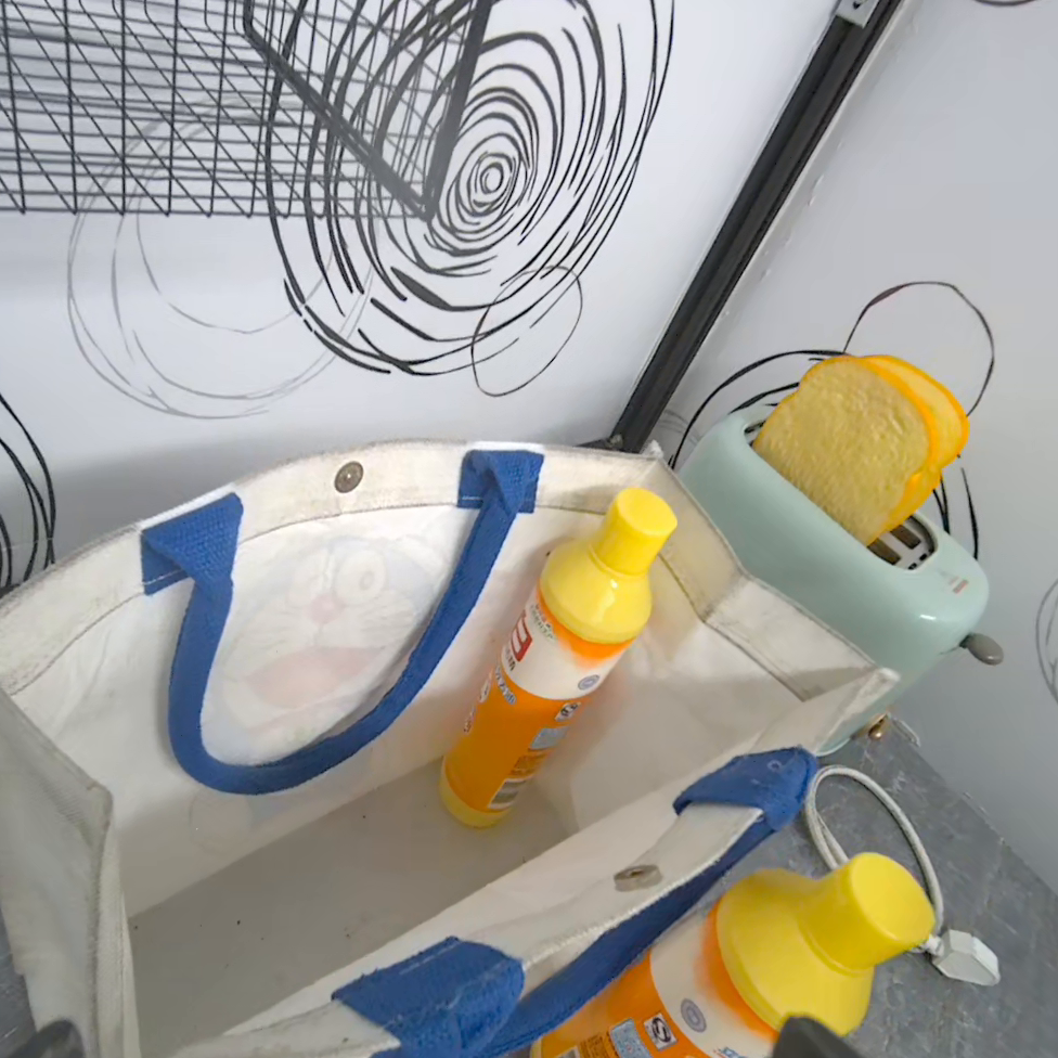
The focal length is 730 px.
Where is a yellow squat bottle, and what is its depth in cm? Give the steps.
Position in the image: (590, 606)
Endpoints: (510, 633), (601, 680)
Span in the image = √((601 - 510)² + (680 - 633)²) = 102 px
Physical span ≈ 4.9 cm
Distance = focal length × physical span / span in the image = 730 × 4.9 / 102 = 35.1 cm
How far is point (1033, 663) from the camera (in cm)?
60.8
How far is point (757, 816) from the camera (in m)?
0.25
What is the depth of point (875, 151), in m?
0.60
